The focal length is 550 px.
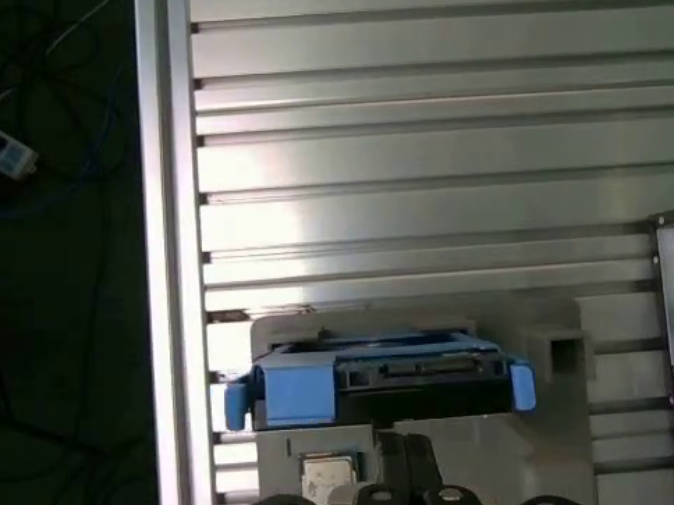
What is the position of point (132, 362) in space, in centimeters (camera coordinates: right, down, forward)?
(-43.6, 23.6, 120.5)

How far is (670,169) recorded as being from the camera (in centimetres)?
36.6

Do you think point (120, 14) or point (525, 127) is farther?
point (120, 14)

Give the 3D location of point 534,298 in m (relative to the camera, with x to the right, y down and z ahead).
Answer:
(0.132, 0.031, 0.362)

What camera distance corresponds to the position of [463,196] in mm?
371

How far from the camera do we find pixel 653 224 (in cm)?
35.7

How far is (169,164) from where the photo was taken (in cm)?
38.4

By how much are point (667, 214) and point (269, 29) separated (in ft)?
0.961

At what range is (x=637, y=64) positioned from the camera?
0.371 meters

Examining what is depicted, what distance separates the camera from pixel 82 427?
3.943 ft

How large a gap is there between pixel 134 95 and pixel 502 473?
1161mm

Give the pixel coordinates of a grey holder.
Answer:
(557, 326)

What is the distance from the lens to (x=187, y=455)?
37.3 centimetres

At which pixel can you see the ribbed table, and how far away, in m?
(481, 116), 0.374 m

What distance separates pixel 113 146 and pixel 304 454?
1.067m

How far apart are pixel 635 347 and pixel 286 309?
23.9cm

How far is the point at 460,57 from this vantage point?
1.233ft

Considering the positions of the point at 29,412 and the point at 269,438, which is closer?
the point at 269,438
